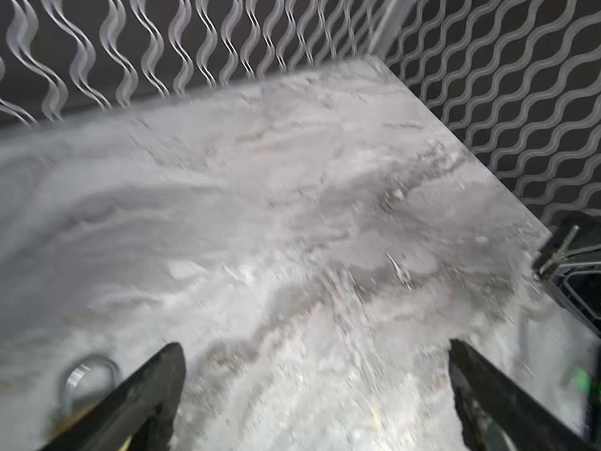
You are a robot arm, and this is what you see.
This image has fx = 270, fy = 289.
What's the distance from my viewpoint to pixel (385,89)?
[A] 62.5 cm
[B] 16.6 cm
[C] 121.4 cm
[D] 32.2 cm
=> [A] 62.5 cm
How far off is pixel (259,329) from whoever took this picture?
[A] 52.2 cm
[B] 18.6 cm
[C] 31.2 cm
[D] 11.1 cm
=> [C] 31.2 cm
which of pixel (160,53) and pixel (0,360) does the camera see from farther away
[A] pixel (0,360)
[B] pixel (160,53)
=> [B] pixel (160,53)
Range to pixel (581,175)?
[A] 27.1 cm
[B] 52.3 cm
=> [B] 52.3 cm
Work out how far pixel (471,208) is from the camera's viewpoint.
[A] 52.3 cm
[B] 19.9 cm
[C] 84.9 cm
[D] 32.2 cm
=> [A] 52.3 cm
How far does pixel (581,175) sit from pixel (160,53)?
[A] 29.9 cm
[B] 49.2 cm
[C] 18.2 cm
[D] 81.1 cm
=> [D] 81.1 cm
Distance of pixel (184,147) from the lens?
[A] 7.2 cm
[B] 12.6 cm
[C] 38.4 cm
[D] 22.0 cm
=> [C] 38.4 cm
